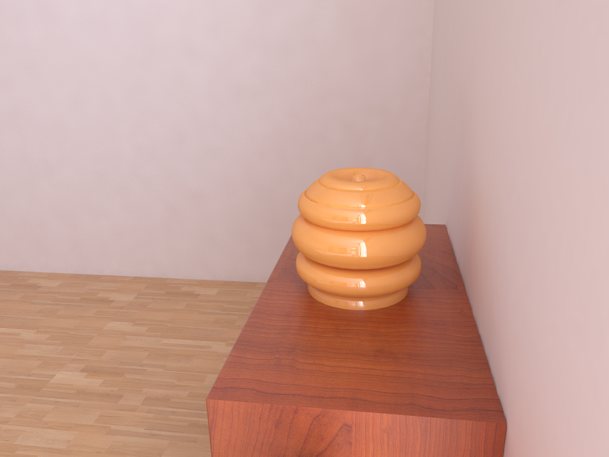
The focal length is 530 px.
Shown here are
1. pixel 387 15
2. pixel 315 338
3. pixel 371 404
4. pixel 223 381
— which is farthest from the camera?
pixel 387 15

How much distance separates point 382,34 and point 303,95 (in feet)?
1.34

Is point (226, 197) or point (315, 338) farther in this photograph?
point (226, 197)

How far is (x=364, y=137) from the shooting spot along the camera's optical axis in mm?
2283

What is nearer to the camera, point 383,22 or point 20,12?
point 383,22

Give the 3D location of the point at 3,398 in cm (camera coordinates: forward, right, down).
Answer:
(176, -100, 57)

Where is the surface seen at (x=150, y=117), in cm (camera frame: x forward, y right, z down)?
(240, -70, -50)

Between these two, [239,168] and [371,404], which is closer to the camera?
[371,404]

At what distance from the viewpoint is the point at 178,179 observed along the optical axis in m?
2.48

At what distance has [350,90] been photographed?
2.23 m

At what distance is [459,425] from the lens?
0.70 m

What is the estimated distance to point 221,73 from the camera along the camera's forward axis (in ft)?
7.50

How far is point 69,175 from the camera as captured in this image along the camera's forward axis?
8.39 feet

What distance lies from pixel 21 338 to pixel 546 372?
2.14 metres

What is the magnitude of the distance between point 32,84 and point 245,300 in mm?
1401

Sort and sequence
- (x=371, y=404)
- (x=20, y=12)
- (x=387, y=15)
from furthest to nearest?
(x=20, y=12) → (x=387, y=15) → (x=371, y=404)

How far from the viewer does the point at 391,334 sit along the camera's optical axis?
905mm

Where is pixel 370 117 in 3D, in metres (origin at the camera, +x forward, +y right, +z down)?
(2.25, 0.28, -0.47)

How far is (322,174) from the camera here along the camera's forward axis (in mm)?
2365

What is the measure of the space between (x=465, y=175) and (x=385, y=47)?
3.98 feet

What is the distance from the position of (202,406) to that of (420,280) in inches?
37.3

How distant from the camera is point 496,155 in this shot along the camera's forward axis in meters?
0.81

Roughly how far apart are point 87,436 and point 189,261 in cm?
113
